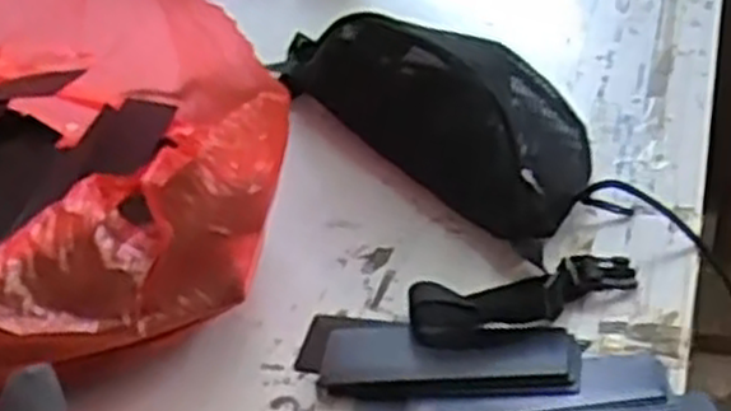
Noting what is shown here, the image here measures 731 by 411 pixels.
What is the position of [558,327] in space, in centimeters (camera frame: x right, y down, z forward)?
(12.1, 7.6, 61.4)

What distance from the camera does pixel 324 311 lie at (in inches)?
26.86

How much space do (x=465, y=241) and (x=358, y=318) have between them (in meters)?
0.100

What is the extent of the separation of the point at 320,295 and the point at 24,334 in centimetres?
19.4

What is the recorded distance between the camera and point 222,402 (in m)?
0.626

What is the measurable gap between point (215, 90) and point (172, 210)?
0.243 meters

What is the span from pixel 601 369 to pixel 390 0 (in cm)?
58.3

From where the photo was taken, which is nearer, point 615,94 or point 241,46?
point 241,46

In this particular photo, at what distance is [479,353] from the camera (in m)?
0.607

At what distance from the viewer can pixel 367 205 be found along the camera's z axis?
29.34 inches

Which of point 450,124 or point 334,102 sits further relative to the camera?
point 334,102

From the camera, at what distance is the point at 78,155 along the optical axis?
778 millimetres

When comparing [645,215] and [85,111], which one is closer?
[645,215]

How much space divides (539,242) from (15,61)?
46.0cm

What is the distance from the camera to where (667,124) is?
2.477 feet

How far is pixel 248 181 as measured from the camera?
2.102ft

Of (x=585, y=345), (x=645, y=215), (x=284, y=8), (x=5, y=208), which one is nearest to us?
(x=585, y=345)

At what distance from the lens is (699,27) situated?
85.1 cm

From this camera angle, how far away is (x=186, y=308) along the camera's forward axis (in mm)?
617

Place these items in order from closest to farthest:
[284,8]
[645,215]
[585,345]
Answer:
[585,345] < [645,215] < [284,8]

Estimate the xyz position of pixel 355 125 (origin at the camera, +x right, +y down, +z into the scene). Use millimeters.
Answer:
(-7, -65, 798)

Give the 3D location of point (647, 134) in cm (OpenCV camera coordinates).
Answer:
(21.9, -5.5, 74.9)

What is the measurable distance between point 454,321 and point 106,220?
0.223 meters
